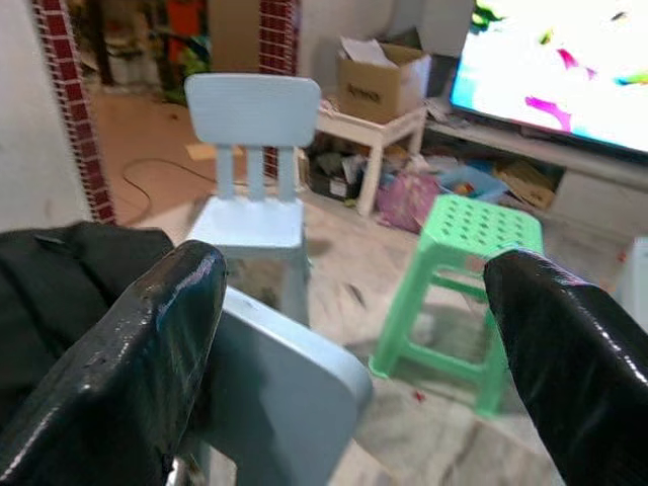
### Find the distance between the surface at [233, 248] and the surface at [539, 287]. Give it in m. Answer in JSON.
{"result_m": 0.971}

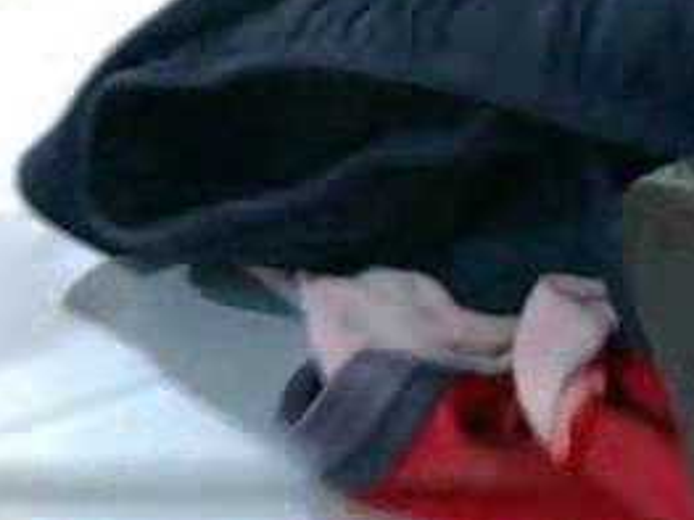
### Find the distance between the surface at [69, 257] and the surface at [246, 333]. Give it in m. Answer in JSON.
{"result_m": 0.055}

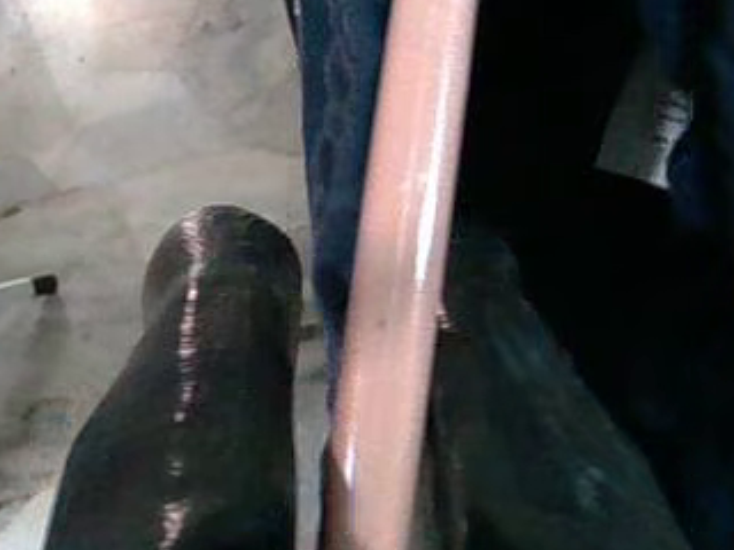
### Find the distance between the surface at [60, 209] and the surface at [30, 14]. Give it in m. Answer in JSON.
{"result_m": 0.426}

